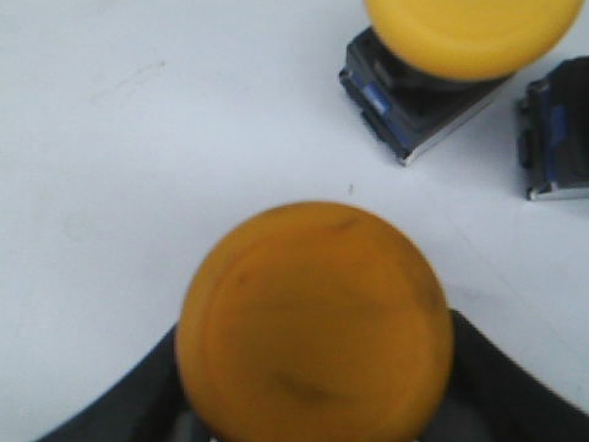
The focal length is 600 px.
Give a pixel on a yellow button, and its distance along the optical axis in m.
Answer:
(314,338), 0.088 m

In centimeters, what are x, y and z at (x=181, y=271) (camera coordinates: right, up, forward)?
(-3.3, -1.5, 17.6)

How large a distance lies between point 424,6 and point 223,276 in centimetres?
5.5

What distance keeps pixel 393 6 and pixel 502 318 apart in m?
0.102

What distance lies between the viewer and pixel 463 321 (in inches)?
4.47

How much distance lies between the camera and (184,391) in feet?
0.318

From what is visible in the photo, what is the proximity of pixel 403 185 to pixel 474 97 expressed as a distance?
1.57 inches

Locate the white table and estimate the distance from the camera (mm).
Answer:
(70, 93), 183 mm

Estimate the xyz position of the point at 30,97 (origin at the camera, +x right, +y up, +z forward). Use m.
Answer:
(-0.079, 0.037, 0.184)

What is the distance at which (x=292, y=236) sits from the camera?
0.092m

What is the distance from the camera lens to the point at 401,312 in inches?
3.51

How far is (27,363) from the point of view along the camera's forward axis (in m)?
0.177

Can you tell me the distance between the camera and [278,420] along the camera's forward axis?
8.6 centimetres

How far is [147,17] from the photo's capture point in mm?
183

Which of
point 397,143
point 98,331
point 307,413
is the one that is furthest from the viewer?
point 98,331

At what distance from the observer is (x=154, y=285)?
0.176 metres

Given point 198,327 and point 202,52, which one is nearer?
point 198,327

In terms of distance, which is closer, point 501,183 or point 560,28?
point 560,28

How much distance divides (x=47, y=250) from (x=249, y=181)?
62mm
